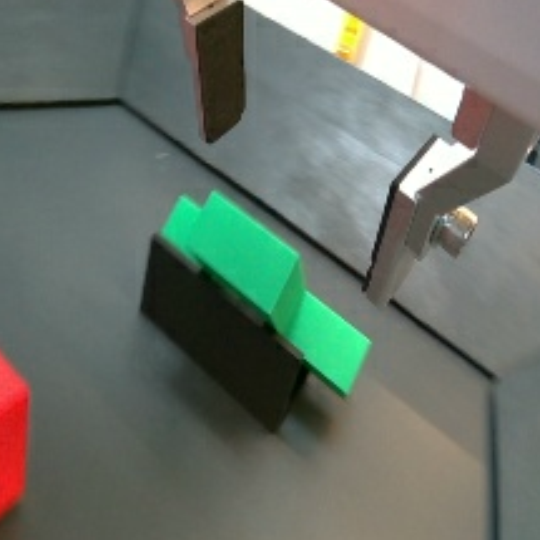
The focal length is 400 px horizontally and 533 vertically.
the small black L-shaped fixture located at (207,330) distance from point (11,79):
35 centimetres
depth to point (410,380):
35 centimetres
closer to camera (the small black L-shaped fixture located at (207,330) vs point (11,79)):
the small black L-shaped fixture located at (207,330)
